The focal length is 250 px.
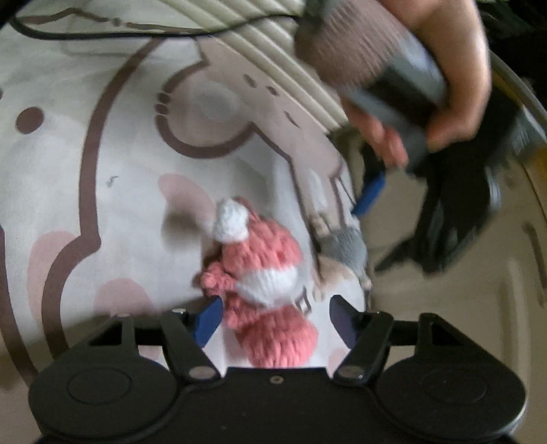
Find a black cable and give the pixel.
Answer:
[135, 35]

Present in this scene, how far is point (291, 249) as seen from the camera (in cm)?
16.7

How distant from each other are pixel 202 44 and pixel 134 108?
0.522ft

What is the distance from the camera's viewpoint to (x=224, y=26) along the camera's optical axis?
25.5cm

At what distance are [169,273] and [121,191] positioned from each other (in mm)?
60

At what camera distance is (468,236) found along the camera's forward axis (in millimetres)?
120

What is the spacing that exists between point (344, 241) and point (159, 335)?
0.215 m

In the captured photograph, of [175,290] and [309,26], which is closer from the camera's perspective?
[309,26]

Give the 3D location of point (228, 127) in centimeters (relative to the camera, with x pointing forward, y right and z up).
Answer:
(22.7, -4.9, 10.6)

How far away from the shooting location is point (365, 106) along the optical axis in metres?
0.099

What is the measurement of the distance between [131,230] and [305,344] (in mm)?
134

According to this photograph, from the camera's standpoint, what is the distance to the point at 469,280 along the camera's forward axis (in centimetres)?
25.6

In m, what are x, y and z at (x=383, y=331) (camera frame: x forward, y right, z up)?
(0.076, 0.035, -0.032)

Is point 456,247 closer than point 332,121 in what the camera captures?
Yes

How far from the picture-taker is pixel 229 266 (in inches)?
6.21

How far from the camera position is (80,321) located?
0.321ft

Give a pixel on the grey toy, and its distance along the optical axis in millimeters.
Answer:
[345,249], 260 millimeters

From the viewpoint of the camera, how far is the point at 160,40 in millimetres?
182

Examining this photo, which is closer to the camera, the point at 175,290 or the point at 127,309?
the point at 127,309
